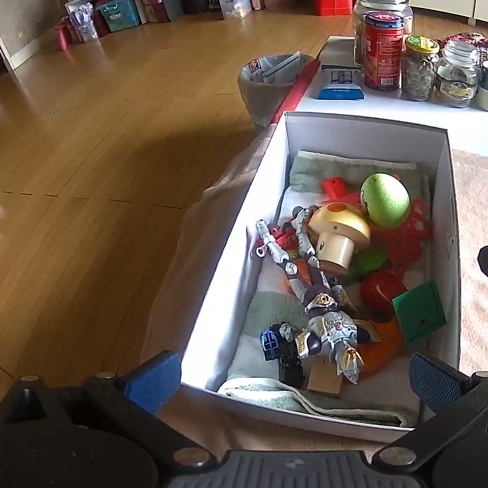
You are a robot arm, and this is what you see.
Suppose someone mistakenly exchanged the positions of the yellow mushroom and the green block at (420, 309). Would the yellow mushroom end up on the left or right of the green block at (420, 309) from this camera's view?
right
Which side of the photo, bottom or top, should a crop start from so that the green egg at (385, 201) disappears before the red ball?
top
